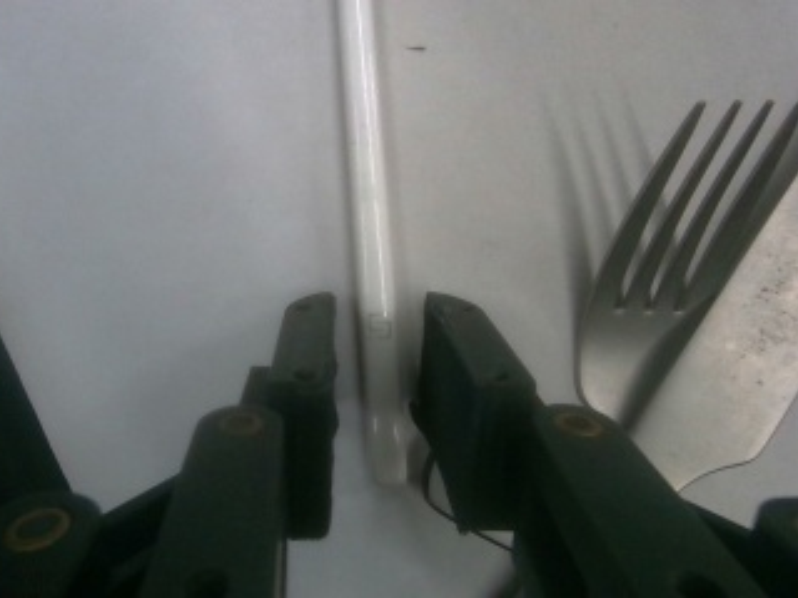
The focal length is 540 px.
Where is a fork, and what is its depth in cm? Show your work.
Location: (659, 280)
Edge pixels: (629, 215), (729, 276)
Apparent span = √((729 - 629)² + (276 - 215)²) = 117 px
Physical span ≈ 2.2 cm
Depth = focal length · physical span / apparent span = 540 · 2.2 / 117 = 10.2 cm
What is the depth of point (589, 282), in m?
0.109
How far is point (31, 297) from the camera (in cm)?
10.9
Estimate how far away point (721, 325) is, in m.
0.102
